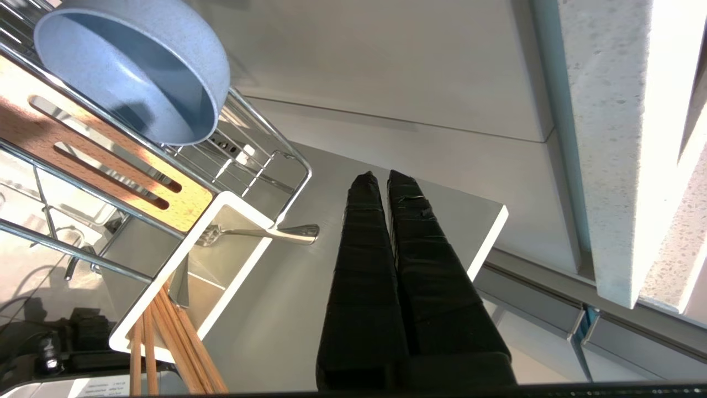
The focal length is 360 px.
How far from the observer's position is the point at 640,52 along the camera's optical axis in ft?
0.523

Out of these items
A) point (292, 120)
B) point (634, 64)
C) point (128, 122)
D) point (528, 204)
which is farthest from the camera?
point (292, 120)

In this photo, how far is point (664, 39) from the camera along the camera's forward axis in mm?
167

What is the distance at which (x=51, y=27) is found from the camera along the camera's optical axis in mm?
203

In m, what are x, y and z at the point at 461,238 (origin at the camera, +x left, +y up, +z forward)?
(-0.078, -0.027, 0.261)

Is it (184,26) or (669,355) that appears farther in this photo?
(669,355)

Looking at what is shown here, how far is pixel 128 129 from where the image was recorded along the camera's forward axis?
25.8 cm

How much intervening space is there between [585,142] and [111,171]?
0.327 m

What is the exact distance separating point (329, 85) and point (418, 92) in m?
0.127

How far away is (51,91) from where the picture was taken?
8.86 inches

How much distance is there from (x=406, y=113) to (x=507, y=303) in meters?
0.349

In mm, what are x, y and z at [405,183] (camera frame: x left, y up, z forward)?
(-18, 6, 123)

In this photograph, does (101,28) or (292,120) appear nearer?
(101,28)

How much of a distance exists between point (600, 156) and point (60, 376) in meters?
0.757

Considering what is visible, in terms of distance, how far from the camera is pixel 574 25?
166 millimetres

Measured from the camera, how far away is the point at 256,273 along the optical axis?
1.140ft

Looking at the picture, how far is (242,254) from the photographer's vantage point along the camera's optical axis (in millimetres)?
334

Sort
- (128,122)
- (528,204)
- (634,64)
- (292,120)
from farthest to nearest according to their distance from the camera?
(292,120) → (528,204) → (128,122) → (634,64)

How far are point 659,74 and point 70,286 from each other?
0.953 meters

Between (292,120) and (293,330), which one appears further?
(292,120)

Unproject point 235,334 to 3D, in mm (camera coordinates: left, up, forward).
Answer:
(105, -118, 318)

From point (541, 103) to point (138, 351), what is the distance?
0.340 m

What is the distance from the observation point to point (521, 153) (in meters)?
0.297
